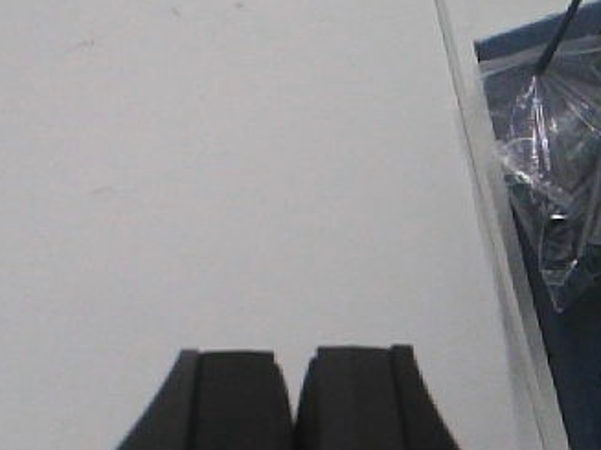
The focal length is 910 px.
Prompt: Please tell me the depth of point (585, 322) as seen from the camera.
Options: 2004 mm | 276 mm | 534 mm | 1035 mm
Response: 1035 mm

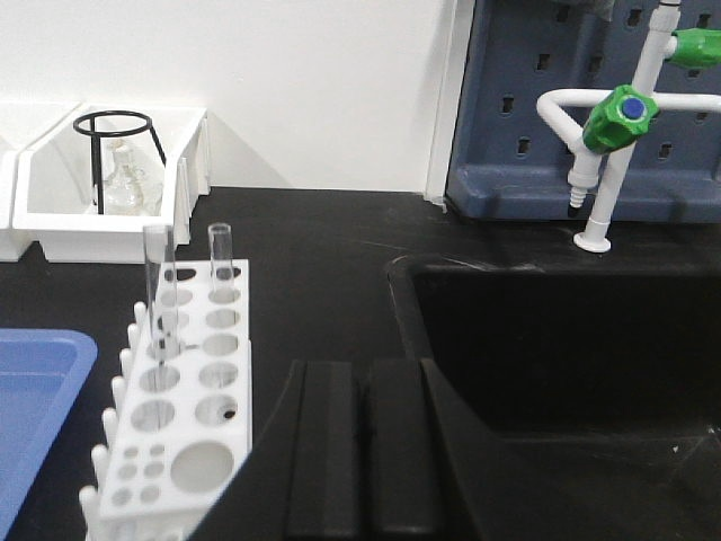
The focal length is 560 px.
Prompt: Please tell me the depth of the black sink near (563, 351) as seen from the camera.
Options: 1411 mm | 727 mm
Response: 727 mm

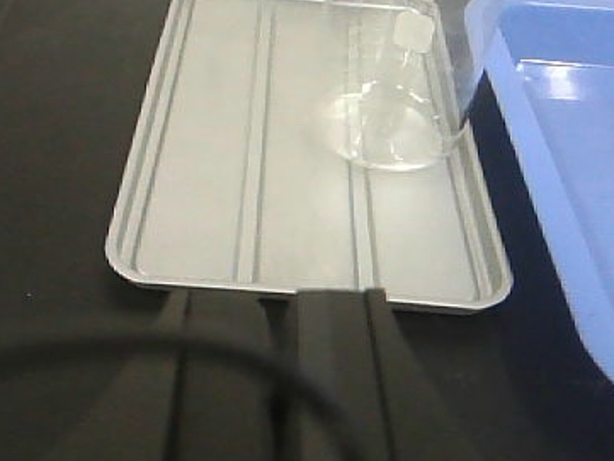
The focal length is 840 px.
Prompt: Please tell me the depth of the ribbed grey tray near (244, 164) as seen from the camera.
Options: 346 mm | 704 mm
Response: 346 mm

